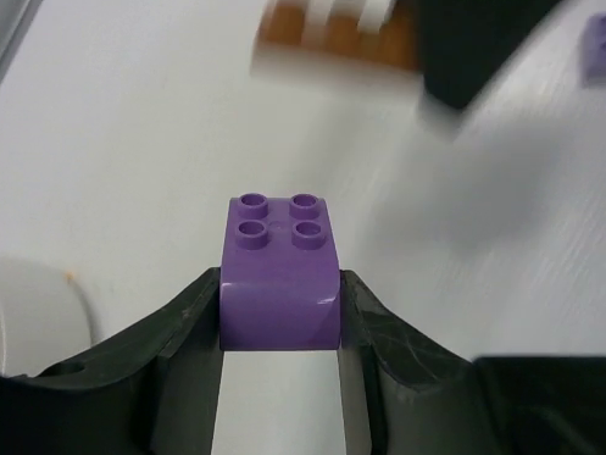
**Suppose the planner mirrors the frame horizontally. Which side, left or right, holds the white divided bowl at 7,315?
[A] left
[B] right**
B

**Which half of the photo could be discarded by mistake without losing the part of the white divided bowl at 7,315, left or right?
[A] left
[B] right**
B

